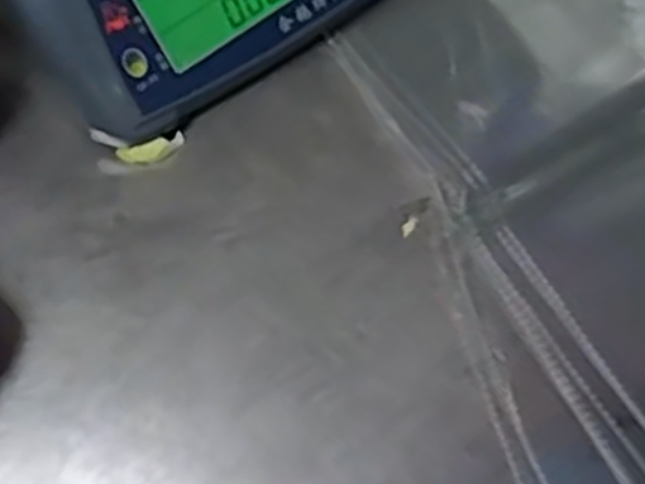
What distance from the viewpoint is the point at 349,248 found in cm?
55.2

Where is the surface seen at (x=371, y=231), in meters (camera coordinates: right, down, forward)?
(0.027, -0.007, 0.556)

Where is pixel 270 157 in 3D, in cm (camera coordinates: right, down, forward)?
(-3.2, -5.1, 56.4)

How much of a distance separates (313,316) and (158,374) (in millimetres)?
91

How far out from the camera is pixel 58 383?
50.5 cm

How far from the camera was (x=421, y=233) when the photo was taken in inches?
21.78

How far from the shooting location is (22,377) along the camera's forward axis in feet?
1.660

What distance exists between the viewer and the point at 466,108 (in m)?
0.572

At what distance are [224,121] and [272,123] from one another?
2.9cm

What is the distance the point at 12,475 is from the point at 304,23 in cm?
30.9

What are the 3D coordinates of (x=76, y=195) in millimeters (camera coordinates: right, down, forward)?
(-146, -28, 548)

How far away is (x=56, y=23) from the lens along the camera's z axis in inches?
20.25

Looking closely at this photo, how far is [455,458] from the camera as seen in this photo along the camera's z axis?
512mm

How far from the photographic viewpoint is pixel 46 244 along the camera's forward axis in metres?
0.537

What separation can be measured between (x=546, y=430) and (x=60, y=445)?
25.5 centimetres

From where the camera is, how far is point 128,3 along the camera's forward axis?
518mm
